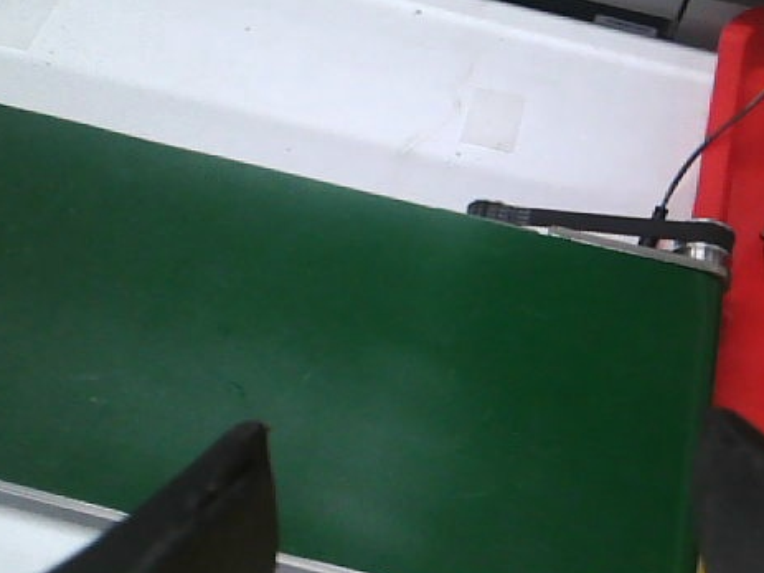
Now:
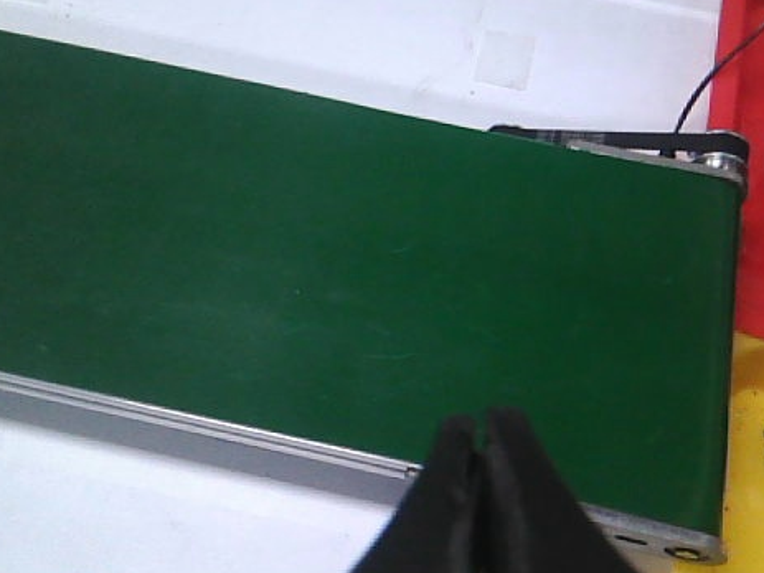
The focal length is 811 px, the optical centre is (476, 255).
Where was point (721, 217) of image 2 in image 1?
[703, 312]
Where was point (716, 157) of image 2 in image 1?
[700, 247]
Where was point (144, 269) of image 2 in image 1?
[107, 359]
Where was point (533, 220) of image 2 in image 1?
[509, 312]
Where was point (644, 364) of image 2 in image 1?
[616, 472]
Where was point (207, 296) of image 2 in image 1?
[170, 389]
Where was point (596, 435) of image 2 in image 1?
[563, 549]
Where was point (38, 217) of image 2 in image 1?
[2, 299]
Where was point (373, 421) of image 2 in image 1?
[335, 530]
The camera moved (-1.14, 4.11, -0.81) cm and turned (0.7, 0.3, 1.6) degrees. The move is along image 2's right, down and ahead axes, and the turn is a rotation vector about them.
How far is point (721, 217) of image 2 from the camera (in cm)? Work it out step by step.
Same point in image 1: (703, 312)
Lens distortion: small
With the camera's turn undone = (703, 312) rotated by (-0.7, -0.3, -1.6) degrees = (700, 316)
Disparity in y = 316 - 217 = 99 px
Pixels from centre = 316 - 255 = 61 px
Depth = (focal length * move down - pixels from centre * move ahead) / disparity = (811 * 4.11 - 61 * (-0.81)) / 99 = (3333.21 - (-49.41)) / 99 = 3382.62 / 99 = 34.2 cm
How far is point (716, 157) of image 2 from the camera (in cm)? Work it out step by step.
Same point in image 1: (700, 247)
Lens distortion: small
With the camera's turn undone = (700, 247) rotated by (-0.7, -0.3, -1.6) degrees = (695, 251)
Disparity in y = 251 - 157 = 94 px
Pixels from centre = 251 - 255 = -4 px
Depth = (focal length * move down - pixels from centre * move ahead) / disparity = (811 * 4.11 - (-4) * (-0.81)) / 94 = (3333.21 - 3.24) / 94 = 3329.97 / 94 = 35.4 cm
